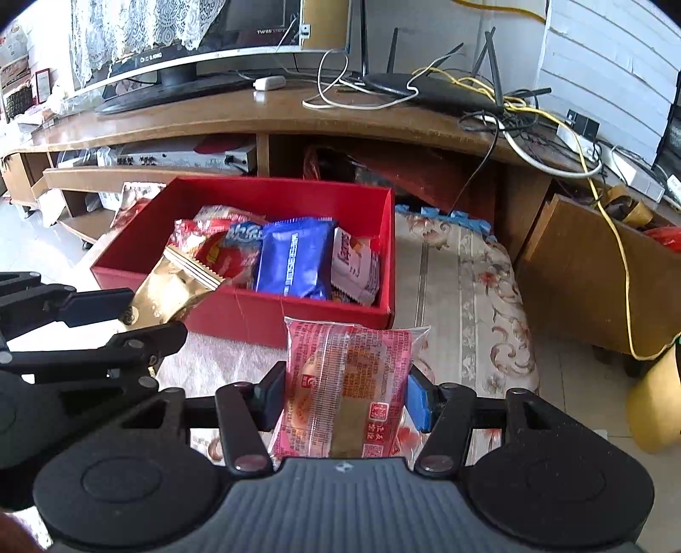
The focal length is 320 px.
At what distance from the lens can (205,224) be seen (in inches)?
11.42

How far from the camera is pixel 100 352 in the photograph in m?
0.095

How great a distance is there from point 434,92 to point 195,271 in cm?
45.2

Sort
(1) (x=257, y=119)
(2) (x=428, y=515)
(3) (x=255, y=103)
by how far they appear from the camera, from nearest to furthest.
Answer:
(2) (x=428, y=515) → (1) (x=257, y=119) → (3) (x=255, y=103)

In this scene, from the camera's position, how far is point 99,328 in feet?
0.869

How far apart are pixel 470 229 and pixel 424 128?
0.141 meters

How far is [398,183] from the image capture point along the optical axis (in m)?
0.443

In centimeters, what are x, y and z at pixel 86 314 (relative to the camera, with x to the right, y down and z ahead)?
(-13.4, 1.0, 12.5)

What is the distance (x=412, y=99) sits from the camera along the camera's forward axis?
409 mm

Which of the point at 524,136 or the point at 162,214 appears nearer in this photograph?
the point at 162,214

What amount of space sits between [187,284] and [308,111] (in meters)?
0.316

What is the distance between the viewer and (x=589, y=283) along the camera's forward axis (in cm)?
36.8

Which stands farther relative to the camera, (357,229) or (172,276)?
(357,229)

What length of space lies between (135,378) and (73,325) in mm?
63

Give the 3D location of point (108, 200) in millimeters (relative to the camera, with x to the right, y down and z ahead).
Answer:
(-622, -253, 642)

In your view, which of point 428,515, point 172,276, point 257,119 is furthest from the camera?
point 257,119

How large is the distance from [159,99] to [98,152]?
164 millimetres

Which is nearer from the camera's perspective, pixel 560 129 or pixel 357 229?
pixel 357 229

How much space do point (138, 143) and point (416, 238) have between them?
544 millimetres

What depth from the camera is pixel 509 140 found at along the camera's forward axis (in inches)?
12.77

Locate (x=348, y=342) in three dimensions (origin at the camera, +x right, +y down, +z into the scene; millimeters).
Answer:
(2, 19, 130)

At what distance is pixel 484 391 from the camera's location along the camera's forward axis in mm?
249

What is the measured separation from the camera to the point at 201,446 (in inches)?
8.17
